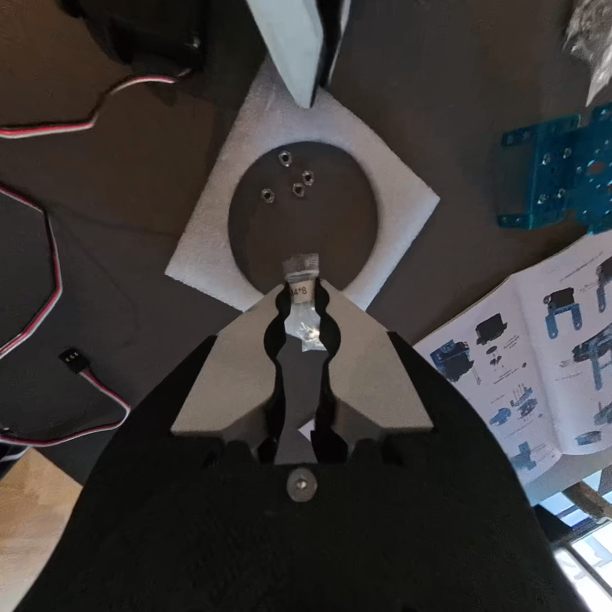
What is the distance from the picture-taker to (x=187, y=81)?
0.394 ft

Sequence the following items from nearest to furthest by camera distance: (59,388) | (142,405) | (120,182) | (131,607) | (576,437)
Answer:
(131,607) → (142,405) → (120,182) → (59,388) → (576,437)

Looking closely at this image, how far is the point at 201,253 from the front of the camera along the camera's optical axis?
142mm

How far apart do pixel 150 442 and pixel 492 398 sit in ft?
0.967

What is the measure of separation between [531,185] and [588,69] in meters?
0.086

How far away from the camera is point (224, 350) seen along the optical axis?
8.8cm

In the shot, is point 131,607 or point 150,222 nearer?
point 131,607

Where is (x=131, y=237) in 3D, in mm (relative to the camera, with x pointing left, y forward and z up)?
(93, 137, 37)

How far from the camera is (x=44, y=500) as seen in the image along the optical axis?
4.498 ft

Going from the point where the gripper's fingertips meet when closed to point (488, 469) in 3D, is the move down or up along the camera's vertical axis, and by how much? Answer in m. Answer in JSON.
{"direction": "down", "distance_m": 0.049}

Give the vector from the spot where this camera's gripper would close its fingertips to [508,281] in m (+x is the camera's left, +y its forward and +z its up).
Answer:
(-0.162, 0.050, 0.006)

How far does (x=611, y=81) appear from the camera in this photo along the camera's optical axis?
0.163 meters

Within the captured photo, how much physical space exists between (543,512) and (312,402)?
145.2 cm

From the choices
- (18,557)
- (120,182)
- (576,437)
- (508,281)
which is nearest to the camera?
(120,182)

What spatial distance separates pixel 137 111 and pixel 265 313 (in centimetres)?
11.3

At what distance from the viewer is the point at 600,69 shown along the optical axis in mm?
149

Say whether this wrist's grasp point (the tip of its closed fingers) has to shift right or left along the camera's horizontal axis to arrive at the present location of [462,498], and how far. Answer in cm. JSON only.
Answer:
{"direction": "right", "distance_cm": 3.3}

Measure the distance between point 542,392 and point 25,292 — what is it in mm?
421

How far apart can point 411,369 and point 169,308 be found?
13.8cm

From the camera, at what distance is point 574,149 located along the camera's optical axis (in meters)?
0.145

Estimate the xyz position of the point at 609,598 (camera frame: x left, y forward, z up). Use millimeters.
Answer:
(-2301, 1944, -2211)

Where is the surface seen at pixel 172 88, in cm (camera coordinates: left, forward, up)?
(6.2, 12.0, 10.1)

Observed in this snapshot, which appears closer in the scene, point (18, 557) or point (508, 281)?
point (508, 281)

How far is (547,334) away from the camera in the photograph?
0.228m

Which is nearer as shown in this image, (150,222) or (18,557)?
(150,222)

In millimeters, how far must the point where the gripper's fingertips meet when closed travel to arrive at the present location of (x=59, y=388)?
161

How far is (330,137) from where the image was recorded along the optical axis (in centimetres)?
13.7
